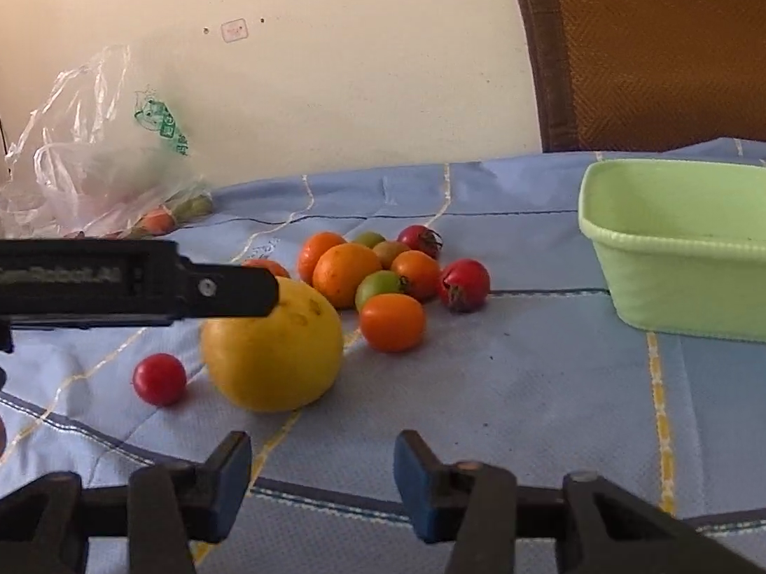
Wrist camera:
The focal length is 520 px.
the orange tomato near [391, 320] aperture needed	3.2 cm
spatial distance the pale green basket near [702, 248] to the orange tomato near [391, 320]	14.9 cm
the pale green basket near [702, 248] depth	17.1 cm
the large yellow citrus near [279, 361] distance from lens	21.3 cm
